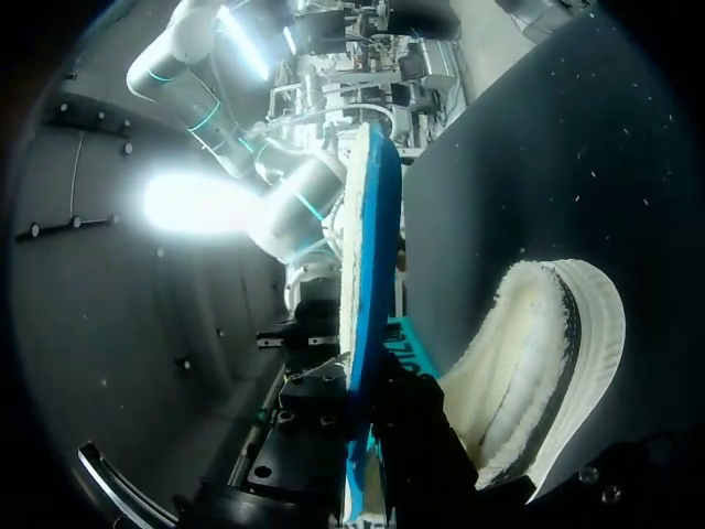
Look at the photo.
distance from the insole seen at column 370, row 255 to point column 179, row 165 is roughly 3414 mm
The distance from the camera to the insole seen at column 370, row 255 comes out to 74 mm.
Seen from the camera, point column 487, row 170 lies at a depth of 178 mm.
